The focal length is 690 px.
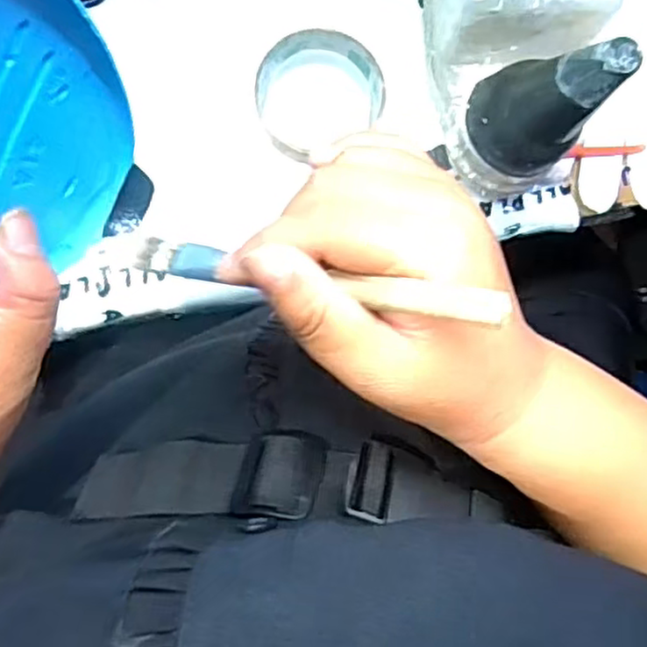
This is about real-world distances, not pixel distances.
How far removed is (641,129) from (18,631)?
482 mm

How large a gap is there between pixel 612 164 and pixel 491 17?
6.48 inches

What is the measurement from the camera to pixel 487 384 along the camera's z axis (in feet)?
0.767

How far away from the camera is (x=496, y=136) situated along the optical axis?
0.412 meters

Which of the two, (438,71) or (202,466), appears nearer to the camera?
(202,466)

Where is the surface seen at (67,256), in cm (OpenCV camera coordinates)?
(-9.7, -2.6, 26.6)

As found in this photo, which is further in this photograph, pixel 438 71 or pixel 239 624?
pixel 438 71

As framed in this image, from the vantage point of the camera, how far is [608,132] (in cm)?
48.8

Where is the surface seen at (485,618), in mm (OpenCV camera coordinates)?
(46, 83, 197)

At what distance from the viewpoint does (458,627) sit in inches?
7.66

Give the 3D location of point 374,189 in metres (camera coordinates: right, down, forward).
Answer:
(0.017, -0.043, 0.219)

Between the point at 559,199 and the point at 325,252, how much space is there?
12.83 inches

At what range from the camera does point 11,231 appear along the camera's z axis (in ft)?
0.745

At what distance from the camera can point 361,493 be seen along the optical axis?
262mm

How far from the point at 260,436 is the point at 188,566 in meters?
0.091

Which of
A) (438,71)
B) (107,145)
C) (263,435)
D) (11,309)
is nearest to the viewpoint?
(11,309)

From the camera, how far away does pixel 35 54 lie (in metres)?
0.209

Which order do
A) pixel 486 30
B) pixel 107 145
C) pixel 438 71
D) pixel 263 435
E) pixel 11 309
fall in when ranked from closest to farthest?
pixel 11 309 → pixel 107 145 → pixel 263 435 → pixel 486 30 → pixel 438 71

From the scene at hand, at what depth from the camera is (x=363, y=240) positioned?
213 mm

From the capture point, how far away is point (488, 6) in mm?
379

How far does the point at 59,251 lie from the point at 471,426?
0.164 metres

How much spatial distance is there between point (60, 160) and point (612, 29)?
1.377 ft

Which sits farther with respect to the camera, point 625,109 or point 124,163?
point 625,109
